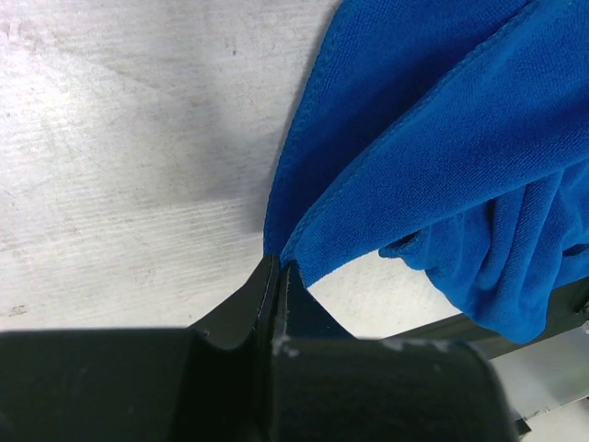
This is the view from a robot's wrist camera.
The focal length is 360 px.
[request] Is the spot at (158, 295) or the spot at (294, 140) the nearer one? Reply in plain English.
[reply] The spot at (294, 140) is in front.
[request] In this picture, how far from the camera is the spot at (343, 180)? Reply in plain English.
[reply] Depth: 16.5 centimetres.
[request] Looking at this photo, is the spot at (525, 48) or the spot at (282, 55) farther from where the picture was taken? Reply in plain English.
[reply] That would be the spot at (525, 48).
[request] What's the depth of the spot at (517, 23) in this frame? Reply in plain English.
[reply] Somewhere near 15.0 centimetres.
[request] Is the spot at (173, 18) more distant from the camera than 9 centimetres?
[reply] yes
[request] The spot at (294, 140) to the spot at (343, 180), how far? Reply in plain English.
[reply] roughly 2.9 centimetres
